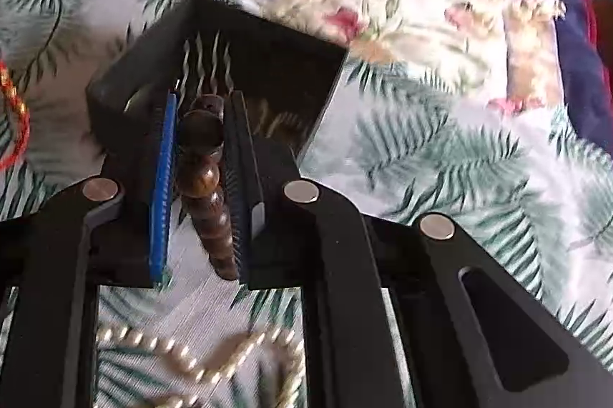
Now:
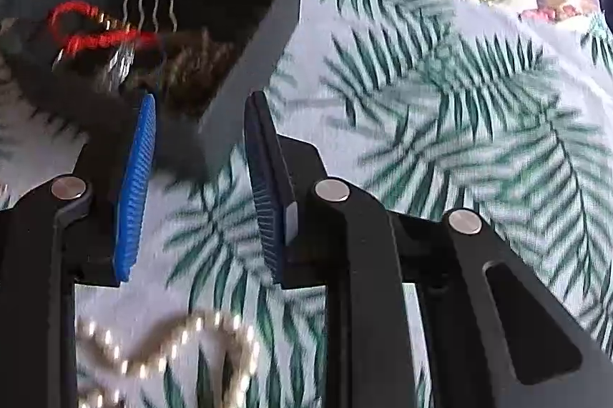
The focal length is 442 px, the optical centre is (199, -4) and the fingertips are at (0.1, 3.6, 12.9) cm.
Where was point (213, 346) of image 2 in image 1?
[270, 356]
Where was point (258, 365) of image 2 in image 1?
[303, 369]
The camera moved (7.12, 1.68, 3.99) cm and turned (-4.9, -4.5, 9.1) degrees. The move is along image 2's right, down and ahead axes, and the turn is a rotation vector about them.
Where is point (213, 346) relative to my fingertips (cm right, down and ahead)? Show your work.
Match in image 1: (270, 356)
Lens distortion: too large to triangulate
Estimated depth ≈ 13.8 cm
Right of the camera ≈ 0.6 cm
Down from the camera ≈ 14.3 cm
Offset = (right, down, depth) − fingertips = (0.6, 14.3, 13.8) − (0.1, 3.6, 12.9) = (0.5, 10.7, 0.9) cm
Between the fingers? no
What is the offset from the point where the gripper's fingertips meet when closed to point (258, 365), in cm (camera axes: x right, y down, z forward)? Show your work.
Match in image 1: (303, 369)
Lens distortion: too large to triangulate
Estimated depth ≈ 12.9 cm
Right of the camera ≈ 2.3 cm
Down from the camera ≈ 14.7 cm
Offset = (right, down, depth) − fingertips = (2.3, 14.7, 12.9) − (0.1, 3.6, 12.9) = (2.2, 11.1, 0.0) cm
Between the fingers? no
